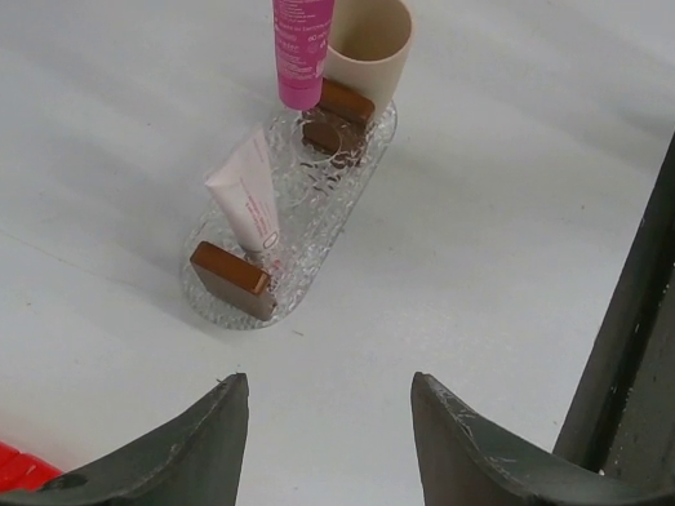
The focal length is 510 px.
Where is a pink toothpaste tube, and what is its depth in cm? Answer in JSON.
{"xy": [300, 20], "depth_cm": 26.8}
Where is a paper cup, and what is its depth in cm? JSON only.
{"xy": [372, 31], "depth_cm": 44.8}
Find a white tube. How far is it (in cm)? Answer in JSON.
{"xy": [240, 186], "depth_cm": 31.1}
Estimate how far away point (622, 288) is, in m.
0.465
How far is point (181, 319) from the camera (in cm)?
43.8
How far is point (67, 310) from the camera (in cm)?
43.5
